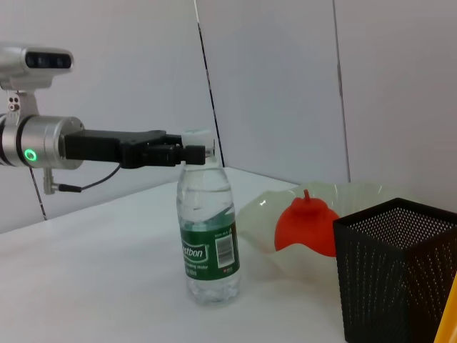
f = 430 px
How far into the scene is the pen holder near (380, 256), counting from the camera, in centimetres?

30.0cm

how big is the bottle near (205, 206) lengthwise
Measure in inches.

7.2in

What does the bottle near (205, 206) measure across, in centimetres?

5.7cm

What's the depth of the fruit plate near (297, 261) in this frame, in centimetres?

44.4cm

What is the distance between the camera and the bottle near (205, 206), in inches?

16.9in

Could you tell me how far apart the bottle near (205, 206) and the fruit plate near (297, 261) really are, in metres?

0.110m

